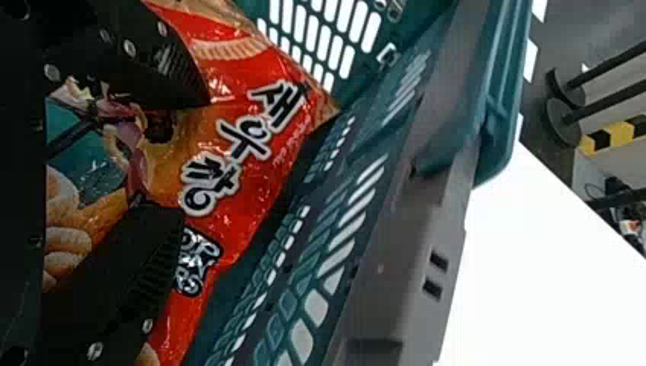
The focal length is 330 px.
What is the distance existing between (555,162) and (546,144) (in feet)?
0.370

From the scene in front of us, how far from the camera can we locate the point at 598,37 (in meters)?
2.667

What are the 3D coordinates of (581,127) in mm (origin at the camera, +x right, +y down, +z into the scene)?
(1597, -336, 2025)

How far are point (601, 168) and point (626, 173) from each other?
0.136 m

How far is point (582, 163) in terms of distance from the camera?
1.952 meters

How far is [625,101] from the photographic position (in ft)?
6.114

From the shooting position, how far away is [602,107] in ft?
5.854

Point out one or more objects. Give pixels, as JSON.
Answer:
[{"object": "slotted crate wall", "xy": [335, 252]}]

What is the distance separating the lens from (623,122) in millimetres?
1842

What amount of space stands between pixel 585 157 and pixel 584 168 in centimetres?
9.3

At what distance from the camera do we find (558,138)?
1.907 metres

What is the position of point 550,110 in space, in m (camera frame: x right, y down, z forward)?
(1.337, -0.418, 1.925)

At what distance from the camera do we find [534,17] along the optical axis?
7.376ft

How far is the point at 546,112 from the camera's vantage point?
1.932 metres
